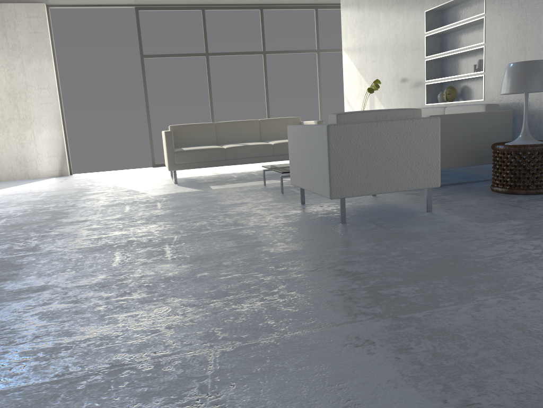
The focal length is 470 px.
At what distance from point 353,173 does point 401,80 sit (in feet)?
10.8

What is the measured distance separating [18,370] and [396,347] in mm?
1063

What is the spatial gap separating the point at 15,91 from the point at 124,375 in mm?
6837

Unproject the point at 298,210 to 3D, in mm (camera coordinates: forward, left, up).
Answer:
(3326, -189, -47)

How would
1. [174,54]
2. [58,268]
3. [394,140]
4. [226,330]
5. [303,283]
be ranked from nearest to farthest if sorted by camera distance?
1. [226,330]
2. [303,283]
3. [58,268]
4. [394,140]
5. [174,54]

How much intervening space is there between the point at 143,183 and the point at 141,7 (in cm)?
330

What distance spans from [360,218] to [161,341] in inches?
70.0

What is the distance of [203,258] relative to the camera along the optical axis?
2.29 m

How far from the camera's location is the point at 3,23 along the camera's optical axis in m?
6.68

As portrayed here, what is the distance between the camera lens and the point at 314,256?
2.21m

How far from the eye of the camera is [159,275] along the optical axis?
2076 mm

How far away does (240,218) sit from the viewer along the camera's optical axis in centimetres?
320

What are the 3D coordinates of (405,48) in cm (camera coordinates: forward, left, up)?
(547, -156, 181)

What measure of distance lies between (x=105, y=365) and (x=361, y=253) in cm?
127

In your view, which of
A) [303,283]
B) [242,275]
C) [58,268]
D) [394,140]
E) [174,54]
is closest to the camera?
[303,283]

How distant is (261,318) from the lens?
1560 millimetres

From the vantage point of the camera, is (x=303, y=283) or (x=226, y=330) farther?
(x=303, y=283)

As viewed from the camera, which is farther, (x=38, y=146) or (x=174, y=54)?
(x=174, y=54)

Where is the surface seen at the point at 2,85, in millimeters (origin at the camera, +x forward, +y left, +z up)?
(6791, 3886, 1704)

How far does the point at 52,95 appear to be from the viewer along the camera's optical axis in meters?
6.98

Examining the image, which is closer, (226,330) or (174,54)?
(226,330)

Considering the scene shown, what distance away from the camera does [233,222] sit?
308 cm

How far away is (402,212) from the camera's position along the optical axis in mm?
3046
